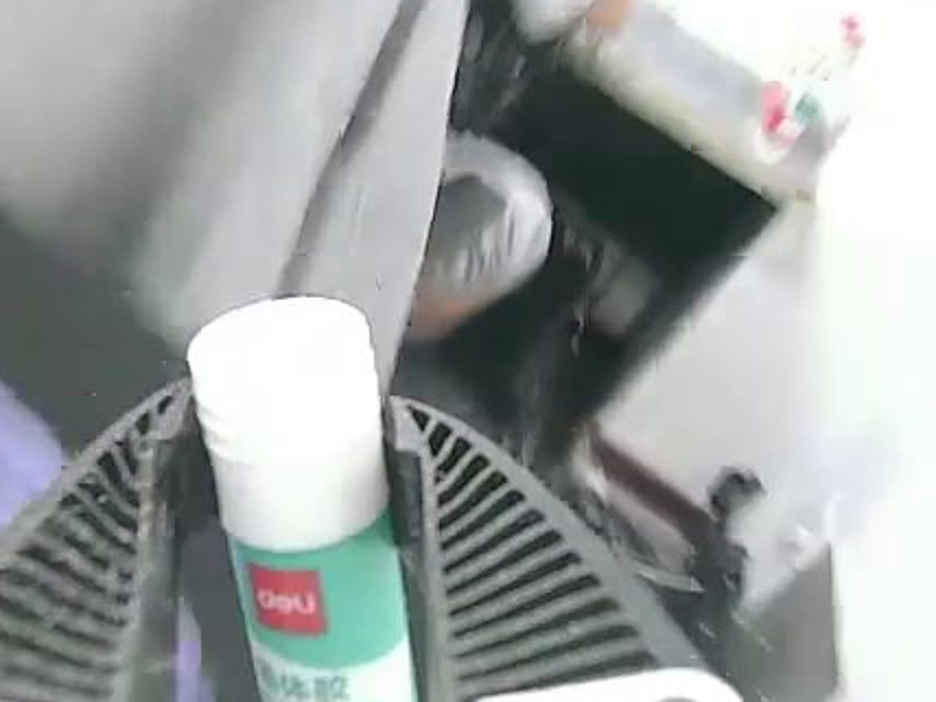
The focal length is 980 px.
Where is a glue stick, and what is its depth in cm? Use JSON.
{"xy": [285, 388], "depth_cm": 12.1}
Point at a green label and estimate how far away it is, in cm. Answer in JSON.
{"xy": [324, 611], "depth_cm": 13.0}
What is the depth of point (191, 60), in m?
0.58
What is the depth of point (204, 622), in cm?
40.7
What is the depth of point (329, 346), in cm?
12.7
